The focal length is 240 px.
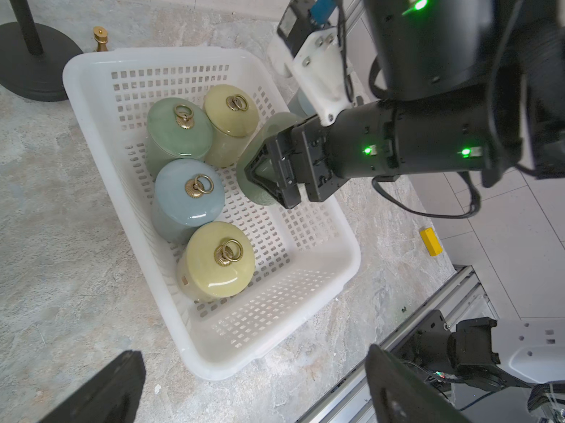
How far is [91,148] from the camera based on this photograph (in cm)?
22.3

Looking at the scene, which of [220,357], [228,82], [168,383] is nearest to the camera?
[220,357]

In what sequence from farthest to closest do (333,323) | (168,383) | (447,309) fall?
(447,309), (333,323), (168,383)

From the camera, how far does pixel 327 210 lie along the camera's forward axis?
1.194ft

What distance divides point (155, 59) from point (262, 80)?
15.7 centimetres

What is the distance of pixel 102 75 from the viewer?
0.856 ft

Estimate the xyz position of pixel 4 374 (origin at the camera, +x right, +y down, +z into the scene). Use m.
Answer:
(-0.269, 0.148, 0.204)

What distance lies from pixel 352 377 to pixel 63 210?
47.7cm

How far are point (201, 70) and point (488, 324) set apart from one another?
56.6 centimetres

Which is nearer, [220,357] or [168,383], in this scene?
[220,357]

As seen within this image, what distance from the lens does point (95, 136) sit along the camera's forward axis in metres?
0.228

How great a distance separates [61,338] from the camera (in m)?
0.234

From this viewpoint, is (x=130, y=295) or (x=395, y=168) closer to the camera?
(x=395, y=168)

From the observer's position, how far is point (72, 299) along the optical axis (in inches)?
9.78

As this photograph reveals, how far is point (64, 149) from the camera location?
0.944ft

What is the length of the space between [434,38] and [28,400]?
0.423m

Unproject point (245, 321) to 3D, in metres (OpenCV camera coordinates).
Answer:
(-0.047, 0.126, 0.290)

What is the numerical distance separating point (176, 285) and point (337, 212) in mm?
238

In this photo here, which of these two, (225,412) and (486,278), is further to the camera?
(486,278)

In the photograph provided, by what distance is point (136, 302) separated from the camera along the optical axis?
27.9 cm

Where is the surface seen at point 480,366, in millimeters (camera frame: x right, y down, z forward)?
(299, 223, 397)

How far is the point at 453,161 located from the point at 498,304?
26.56 inches

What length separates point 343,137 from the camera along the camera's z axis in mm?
208
